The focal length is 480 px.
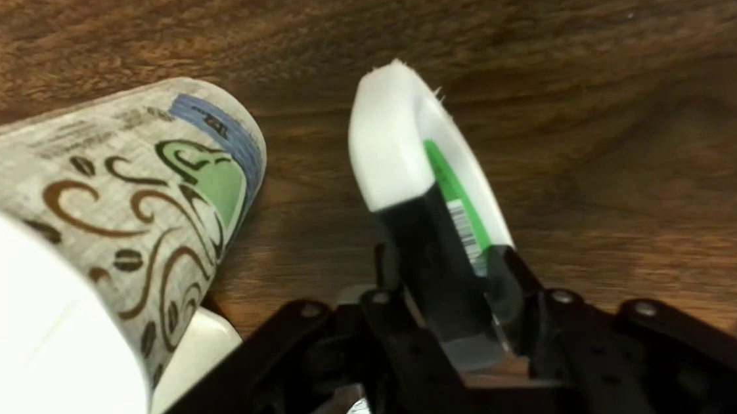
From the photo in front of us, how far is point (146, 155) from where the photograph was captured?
0.425ft

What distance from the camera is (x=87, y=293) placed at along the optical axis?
9.4cm

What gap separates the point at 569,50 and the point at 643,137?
42mm

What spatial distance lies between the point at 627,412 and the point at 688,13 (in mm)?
131

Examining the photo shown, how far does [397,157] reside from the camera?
0.119 m

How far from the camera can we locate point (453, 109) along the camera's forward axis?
17.9 centimetres

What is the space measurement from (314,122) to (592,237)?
0.120m

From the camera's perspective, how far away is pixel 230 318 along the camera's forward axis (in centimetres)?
25.9

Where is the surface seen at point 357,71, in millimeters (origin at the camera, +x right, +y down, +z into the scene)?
(-4, -50, 179)

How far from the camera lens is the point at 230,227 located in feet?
0.530

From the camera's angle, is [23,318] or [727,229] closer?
[23,318]

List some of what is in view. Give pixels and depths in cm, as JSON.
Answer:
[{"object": "paper cup", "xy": [151, 191], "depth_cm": 12.3}]

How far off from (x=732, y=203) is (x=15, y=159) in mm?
221

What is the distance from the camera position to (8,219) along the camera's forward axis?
8.9cm

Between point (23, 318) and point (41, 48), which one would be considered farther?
point (41, 48)

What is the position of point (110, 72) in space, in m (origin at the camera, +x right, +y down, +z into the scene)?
(-0.107, -0.056, 0.197)

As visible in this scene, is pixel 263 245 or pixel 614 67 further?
pixel 263 245

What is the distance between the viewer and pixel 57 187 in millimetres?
102
